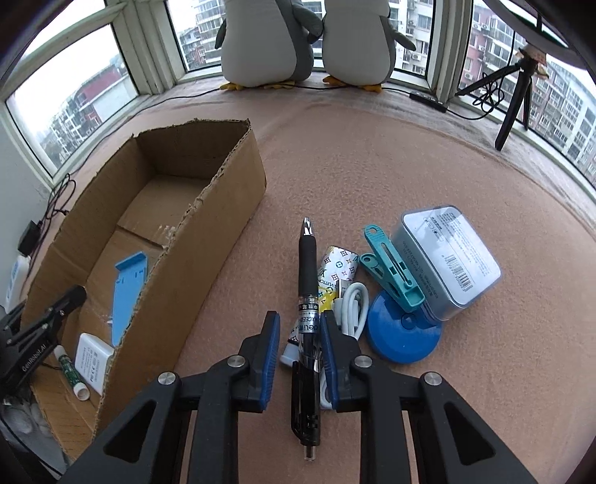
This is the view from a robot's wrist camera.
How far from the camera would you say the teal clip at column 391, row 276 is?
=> about 4.7 inches
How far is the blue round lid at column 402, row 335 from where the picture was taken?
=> about 4.6 inches
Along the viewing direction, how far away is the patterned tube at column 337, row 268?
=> about 5.6 inches
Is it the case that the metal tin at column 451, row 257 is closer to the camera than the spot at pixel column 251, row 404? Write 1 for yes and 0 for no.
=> 0
